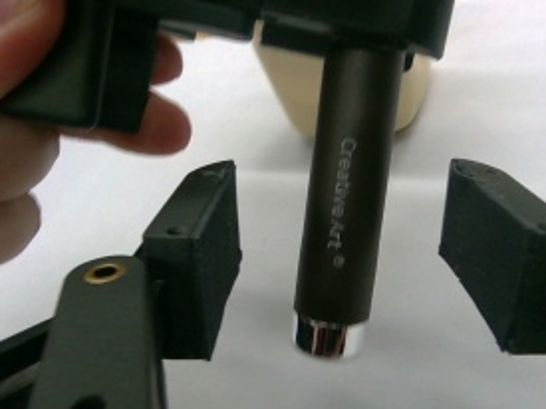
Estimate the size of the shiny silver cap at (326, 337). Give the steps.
Physical size ≈ 1.6 cm
Edges: (294, 333), (361, 343)
Size in pixels = √((361 − 294)² + (343 − 333)²) = 68 px
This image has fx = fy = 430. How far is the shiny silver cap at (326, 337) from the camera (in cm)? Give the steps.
Distance from the camera = focal length × physical size ÷ size in pixels = 430 × 1.6 ÷ 68 = 10.1 cm
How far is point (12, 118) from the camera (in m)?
0.090
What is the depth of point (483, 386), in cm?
15.1
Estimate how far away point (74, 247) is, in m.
0.290
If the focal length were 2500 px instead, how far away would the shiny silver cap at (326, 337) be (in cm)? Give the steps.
Distance from the camera = focal length × physical size ÷ size in pixels = 2500 × 1.6 ÷ 68 = 58.8 cm
